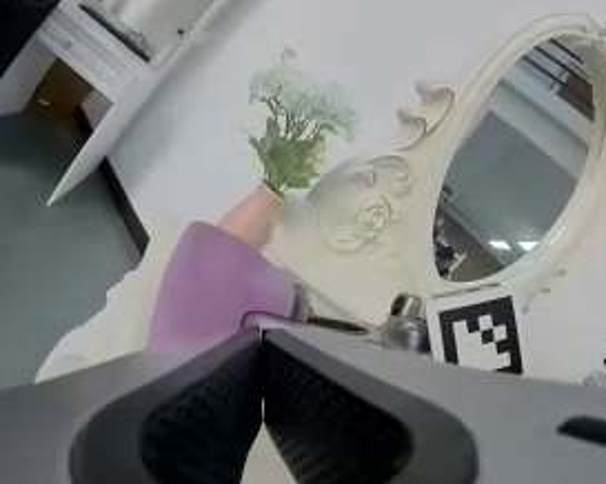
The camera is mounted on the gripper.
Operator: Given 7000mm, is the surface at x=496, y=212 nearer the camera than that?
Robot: Yes
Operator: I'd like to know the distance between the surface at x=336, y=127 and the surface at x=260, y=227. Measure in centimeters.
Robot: About 16cm
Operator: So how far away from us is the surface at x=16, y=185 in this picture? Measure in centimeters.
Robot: About 116cm
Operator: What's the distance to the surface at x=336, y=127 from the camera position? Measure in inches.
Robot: About 13in
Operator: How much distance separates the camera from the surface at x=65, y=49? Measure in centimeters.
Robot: About 97cm
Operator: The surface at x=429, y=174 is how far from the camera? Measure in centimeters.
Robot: About 52cm
